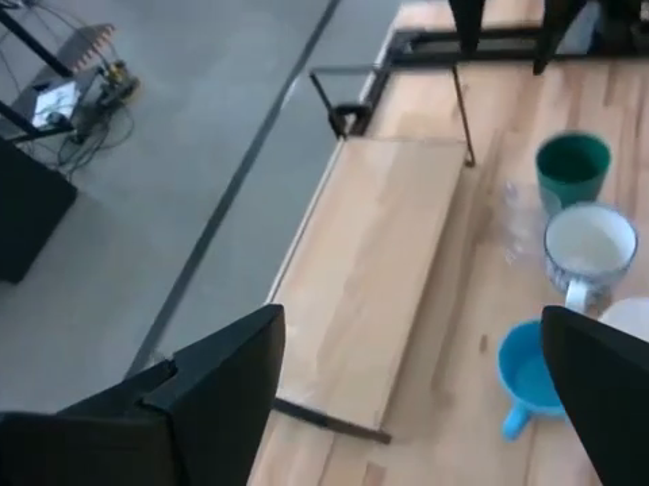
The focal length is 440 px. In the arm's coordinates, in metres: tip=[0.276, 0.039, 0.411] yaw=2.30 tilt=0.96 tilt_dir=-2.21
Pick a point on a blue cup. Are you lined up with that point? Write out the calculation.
Blue cup: pixel (525, 375)
Where the gripper would land if it went straight down: (497, 483)
Gap right in the picture ≈ 0.045 m
Gap up in the picture ≈ 0.102 m
Picture right, in the arm's axes = (cos(yaw), sin(yaw)) = (cos(2.30), sin(2.30)) = (-0.666, 0.746)
Picture up, in the arm's axes = (-sin(yaw), cos(yaw)) = (-0.746, -0.666)
Move = gap right × picture right + gap up × picture up = 0.045 × (-0.666, 0.746) + 0.102 × (-0.746, -0.666) = (-0.106, -0.034) m
New position = tip + move = (0.276, 0.039) + (-0.106, -0.034) = (0.170, 0.005) m
Length of the move = √((-0.106)² + (-0.034)²) = 0.111 m
Lined up (within 0.02 m)? 0.111 ≥ 0.02, so no
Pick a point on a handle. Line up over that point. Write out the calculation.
Handle: pixel (519, 416)
Where the gripper would land if it went straight down: (497, 483)
Gap right in the picture ≈ 0.030 m
Gap up in the picture ≈ 0.044 m
Picture right, in the arm's axes = (cos(yaw), sin(yaw)) = (cos(2.30), sin(2.30)) = (-0.666, 0.746)
Picture up, in the arm's axes = (-sin(yaw), cos(yaw)) = (-0.746, -0.666)
Move = gap right × picture right + gap up × picture up = 0.030 × (-0.666, 0.746) + 0.044 × (-0.746, -0.666) = (-0.053, -0.007) m
New position = tip + move = (0.276, 0.039) + (-0.053, -0.007) = (0.223, 0.032) m
Length of the move = √((-0.053)² + (-0.007)²) = 0.053 m
Lined up already (within 0.02 m)? 0.053 ≥ 0.02, so no
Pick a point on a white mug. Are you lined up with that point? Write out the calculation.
White mug: pixel (591, 236)
Where the gripper would land if it went straight down: (497, 483)
Gap right in the picture ≈ 0.129 m
Gap up in the picture ≈ 0.208 m
Picture right, in the arm's axes = (cos(yaw), sin(yaw)) = (cos(2.30), sin(2.30)) = (-0.666, 0.746)
Picture up, in the arm's axes = (-sin(yaw), cos(yaw)) = (-0.746, -0.666)
Move = gap right × picture right + gap up × picture up = 0.129 × (-0.666, 0.746) + 0.208 × (-0.746, -0.666) = (-0.241, -0.042) m
New position = tip + move = (0.276, 0.039) + (-0.241, -0.042) = (0.035, -0.003) m
Length of the move = √((-0.241)² + (-0.042)²) = 0.245 m
Lined up (within 0.02 m)? 0.245 ≥ 0.02, so no
